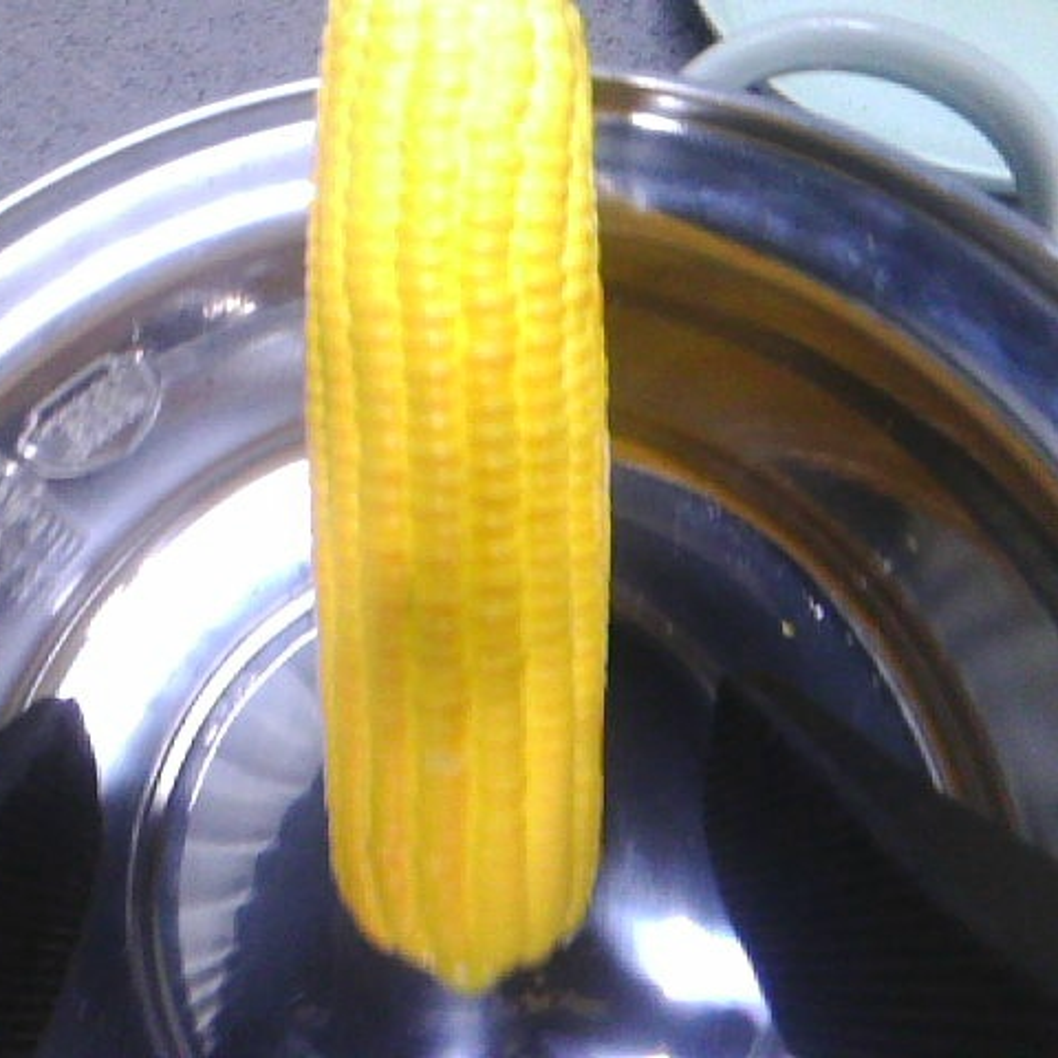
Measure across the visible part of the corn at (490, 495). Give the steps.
Physical size: about 4.2 cm
Edge pixels: (314, 495), (607, 495)
Apparent size = 607 - 314 = 293 px
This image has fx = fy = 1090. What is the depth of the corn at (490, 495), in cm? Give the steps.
Depth = focal length * physical size / apparent size = 1090 * 4.2 / 293 = 15.6 cm
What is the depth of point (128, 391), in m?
0.201
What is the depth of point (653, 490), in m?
0.221
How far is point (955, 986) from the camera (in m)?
0.070
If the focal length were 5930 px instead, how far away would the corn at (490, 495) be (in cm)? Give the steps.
Depth = focal length * physical size / apparent size = 5930 * 4.2 / 293 = 85.0 cm
